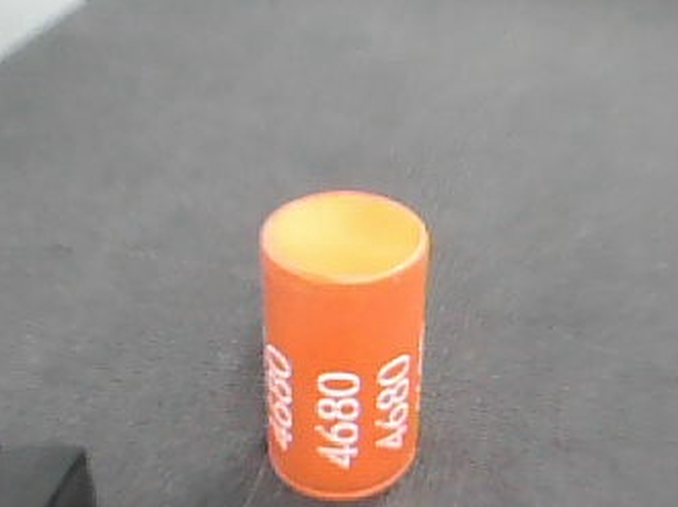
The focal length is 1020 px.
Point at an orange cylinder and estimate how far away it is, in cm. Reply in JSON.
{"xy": [344, 255], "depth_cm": 25.9}
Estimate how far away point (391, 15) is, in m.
0.615
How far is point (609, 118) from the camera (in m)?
0.521
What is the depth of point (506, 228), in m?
0.424
